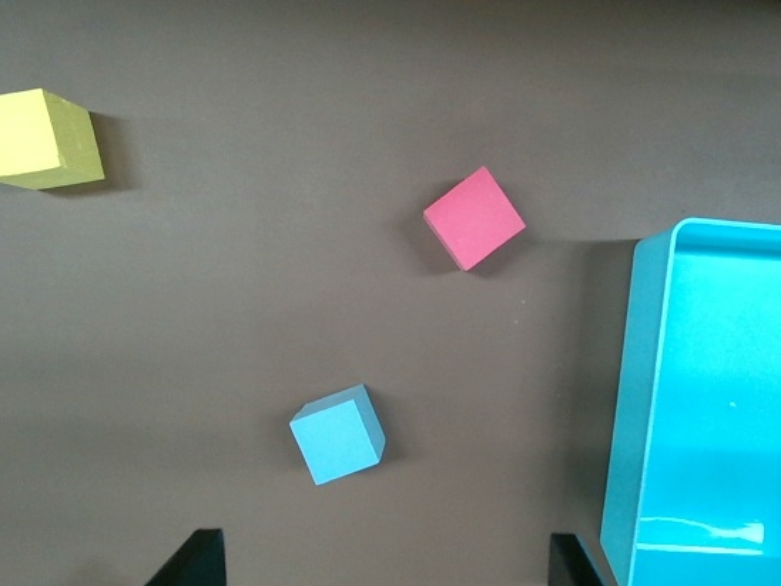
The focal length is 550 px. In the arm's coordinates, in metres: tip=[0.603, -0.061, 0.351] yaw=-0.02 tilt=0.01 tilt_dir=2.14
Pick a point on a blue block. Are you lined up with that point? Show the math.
Blue block: at (337, 431)
Where the gripper would land: (414, 367)
Error right in the picture ≈ -0.064 m
Error up in the picture ≈ -0.043 m
Picture right, in the arm's axes = (cos(yaw), sin(yaw)) = (cos(-0.02), sin(-0.02)) = (1.000, -0.020)
Picture up, in the arm's axes = (-sin(yaw), cos(yaw)) = (0.020, 1.000)
Move = error right * picture right + error up * picture up = -0.064 * (1.000, -0.020) + (-0.043) * (0.020, 1.000) = (-0.065, -0.042) m
Goal = tip + move = (0.603, -0.061) + (-0.065, -0.042) = (0.538, -0.103) m
Length of the move = sqrt((-0.065)^2 + (-0.042)^2) = 0.077 m
Lined up (within 0.02 m)? 0.077 >= 0.02, so no
